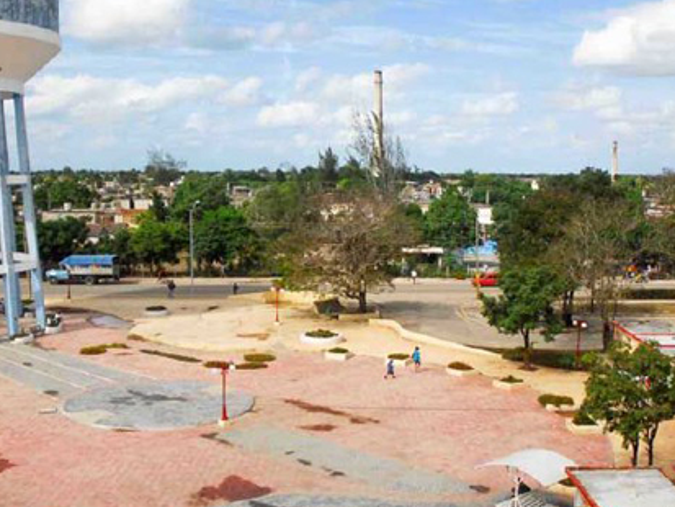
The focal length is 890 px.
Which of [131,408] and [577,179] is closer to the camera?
[131,408]

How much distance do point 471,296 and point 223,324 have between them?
826 inches

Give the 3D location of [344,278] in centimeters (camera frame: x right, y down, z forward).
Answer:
(39, 155, 5401)

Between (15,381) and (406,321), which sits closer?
(15,381)

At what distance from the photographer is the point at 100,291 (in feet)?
229

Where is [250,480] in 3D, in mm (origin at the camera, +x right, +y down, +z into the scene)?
(-2640, 6903, 27055)

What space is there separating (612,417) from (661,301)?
133 ft

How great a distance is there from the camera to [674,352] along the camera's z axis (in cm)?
3550

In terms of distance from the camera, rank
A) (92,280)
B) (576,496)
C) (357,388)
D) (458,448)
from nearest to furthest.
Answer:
(576,496), (458,448), (357,388), (92,280)

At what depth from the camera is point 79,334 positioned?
50815 millimetres

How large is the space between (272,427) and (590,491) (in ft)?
46.3

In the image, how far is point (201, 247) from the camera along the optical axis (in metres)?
79.6

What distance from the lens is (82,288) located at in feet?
236

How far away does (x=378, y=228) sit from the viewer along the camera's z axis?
5376cm

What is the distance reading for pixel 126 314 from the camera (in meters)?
58.9

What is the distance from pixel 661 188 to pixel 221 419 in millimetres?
49855

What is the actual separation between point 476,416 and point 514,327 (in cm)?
770

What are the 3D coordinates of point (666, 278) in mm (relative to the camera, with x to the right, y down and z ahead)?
(28850, 2249, 78710)

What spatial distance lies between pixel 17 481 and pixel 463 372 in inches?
835

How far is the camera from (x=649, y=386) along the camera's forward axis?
25.7 meters

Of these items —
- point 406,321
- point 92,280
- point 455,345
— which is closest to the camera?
point 455,345

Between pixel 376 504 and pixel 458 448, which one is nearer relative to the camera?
pixel 376 504

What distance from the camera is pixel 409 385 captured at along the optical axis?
38931mm
